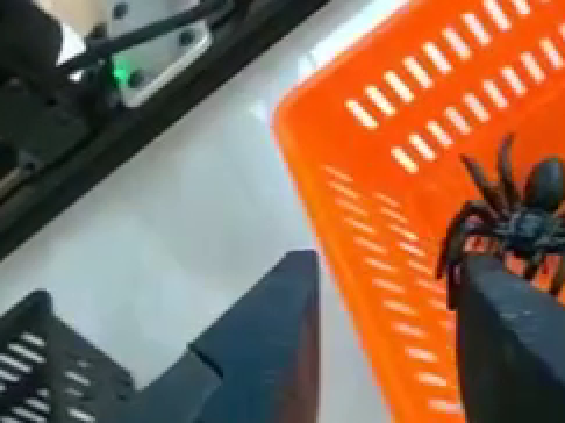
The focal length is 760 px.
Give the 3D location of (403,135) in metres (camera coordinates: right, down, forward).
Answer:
(0.038, -0.024, 0.235)

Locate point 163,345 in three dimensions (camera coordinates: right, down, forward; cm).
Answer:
(-4.5, 5.1, 29.7)

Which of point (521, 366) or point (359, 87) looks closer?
point (521, 366)

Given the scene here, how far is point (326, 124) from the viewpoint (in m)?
0.226

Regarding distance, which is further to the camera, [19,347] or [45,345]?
[19,347]

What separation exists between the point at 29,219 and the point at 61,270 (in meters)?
0.035

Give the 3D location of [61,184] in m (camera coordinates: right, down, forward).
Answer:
(-0.102, -0.013, 0.360)

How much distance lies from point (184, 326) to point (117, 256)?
0.192 feet

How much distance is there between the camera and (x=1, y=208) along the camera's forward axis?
1.218ft

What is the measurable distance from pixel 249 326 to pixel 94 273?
0.883 feet

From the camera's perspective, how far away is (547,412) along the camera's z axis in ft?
0.243

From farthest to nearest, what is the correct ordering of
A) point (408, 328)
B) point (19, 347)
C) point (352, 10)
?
point (352, 10)
point (19, 347)
point (408, 328)

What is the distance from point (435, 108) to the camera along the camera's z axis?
9.06 inches

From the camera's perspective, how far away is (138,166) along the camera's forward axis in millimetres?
353

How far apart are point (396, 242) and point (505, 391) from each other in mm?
136

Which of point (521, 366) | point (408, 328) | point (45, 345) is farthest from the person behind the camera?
point (45, 345)

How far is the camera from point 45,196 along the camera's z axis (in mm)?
363

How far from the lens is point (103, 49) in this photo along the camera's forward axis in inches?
12.88

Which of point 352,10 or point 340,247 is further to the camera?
point 352,10

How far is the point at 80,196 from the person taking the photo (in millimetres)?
366

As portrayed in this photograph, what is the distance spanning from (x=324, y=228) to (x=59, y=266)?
0.196 m

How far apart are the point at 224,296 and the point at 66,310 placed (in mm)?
89

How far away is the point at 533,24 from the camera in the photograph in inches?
8.50
